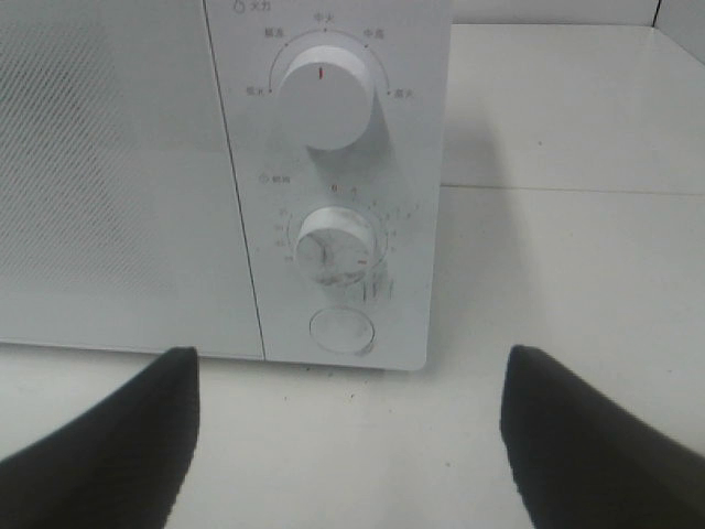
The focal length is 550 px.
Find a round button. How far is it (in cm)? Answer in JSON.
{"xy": [344, 331], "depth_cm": 30.2}
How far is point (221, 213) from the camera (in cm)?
26.5
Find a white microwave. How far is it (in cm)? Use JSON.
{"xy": [221, 164], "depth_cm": 24.9}
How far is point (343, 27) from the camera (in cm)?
20.8
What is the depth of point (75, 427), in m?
0.08
